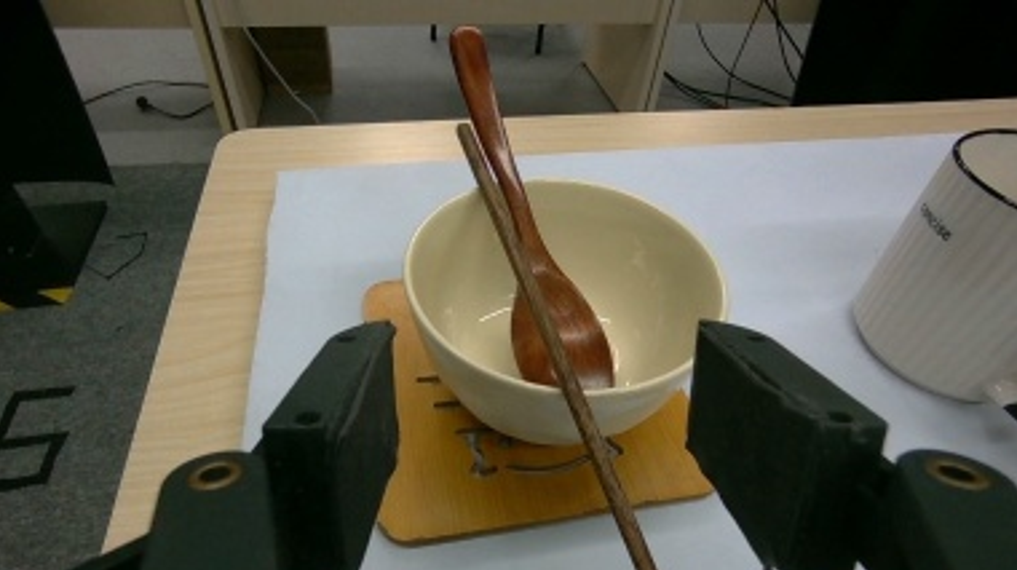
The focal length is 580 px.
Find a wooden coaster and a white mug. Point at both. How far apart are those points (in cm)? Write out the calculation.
Wooden coaster: at (480, 483), depth ≈ 22.7 cm
White mug: at (959, 301), depth ≈ 24.2 cm
Difference in the image plane ≈ 21.4 cm
Depth difference = 24.2 − 22.7 = 1.5 cm
Total distance = √(difference in the image plane² + depth difference²) = √(21.4² + 1.5²) = 21.5 cm
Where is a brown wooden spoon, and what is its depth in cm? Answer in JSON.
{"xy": [571, 311], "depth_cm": 24.0}
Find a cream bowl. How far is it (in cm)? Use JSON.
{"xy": [638, 260], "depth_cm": 26.1}
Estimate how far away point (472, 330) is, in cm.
26.6
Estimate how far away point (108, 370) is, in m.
1.07
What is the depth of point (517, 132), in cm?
47.1
